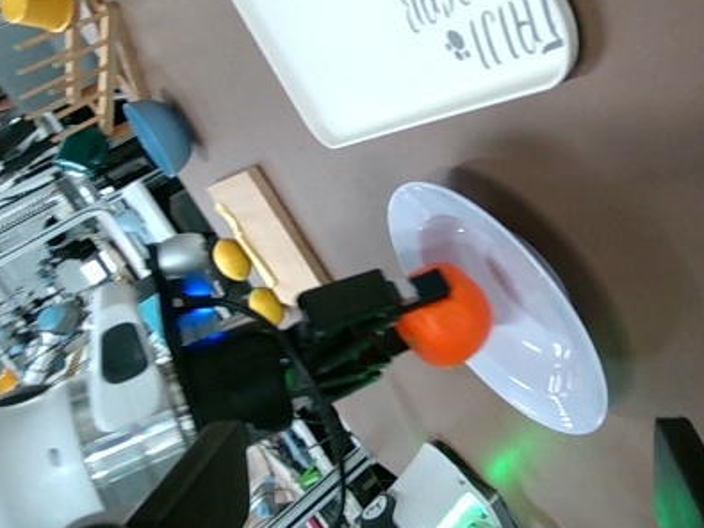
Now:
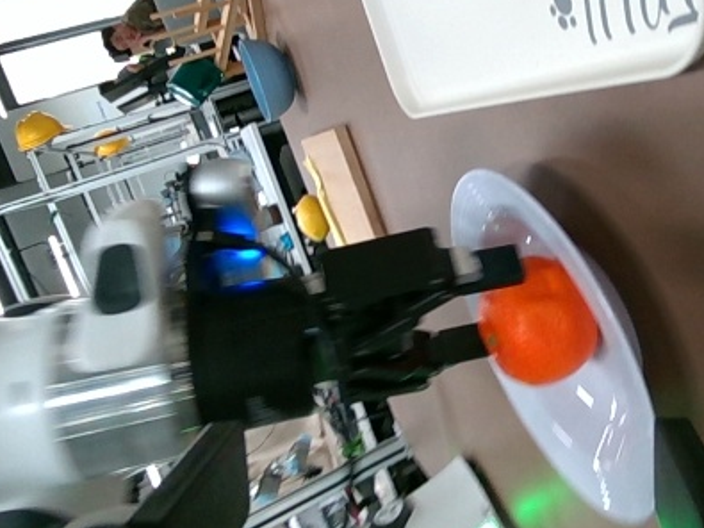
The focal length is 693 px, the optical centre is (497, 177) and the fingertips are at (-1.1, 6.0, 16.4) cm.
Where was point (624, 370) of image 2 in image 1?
[561, 313]
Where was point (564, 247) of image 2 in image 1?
[495, 229]
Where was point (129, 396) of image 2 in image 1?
[147, 442]
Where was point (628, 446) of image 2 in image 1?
[577, 376]
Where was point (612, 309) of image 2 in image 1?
[543, 269]
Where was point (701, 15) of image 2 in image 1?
[565, 41]
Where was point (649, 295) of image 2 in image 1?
[568, 252]
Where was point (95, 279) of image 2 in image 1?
[100, 357]
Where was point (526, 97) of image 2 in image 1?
[438, 117]
